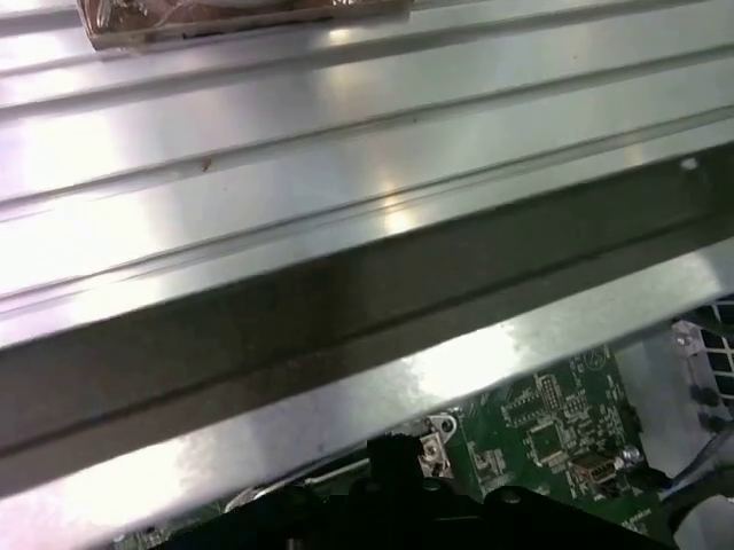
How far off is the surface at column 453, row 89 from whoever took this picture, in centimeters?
Approximately 25cm.
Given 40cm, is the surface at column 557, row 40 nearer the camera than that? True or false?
true
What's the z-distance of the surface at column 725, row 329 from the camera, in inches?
I'd estimate 9in.
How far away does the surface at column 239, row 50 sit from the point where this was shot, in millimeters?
Its depth is about 223mm.
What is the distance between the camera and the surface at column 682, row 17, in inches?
Roughly 11in.
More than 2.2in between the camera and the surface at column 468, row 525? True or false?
true
